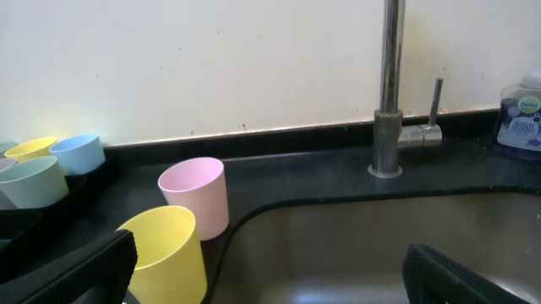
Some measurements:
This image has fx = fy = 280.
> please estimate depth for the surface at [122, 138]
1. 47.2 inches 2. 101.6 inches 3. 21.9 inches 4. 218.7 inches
3
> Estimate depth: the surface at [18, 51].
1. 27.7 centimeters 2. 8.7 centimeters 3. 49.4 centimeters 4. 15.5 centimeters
3
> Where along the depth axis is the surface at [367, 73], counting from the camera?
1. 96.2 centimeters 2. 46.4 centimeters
2
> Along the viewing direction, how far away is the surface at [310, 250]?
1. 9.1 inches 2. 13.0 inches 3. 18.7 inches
2
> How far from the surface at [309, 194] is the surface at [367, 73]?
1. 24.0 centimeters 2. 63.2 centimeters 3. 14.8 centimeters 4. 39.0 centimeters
1
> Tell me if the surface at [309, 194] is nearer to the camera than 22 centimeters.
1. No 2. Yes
1
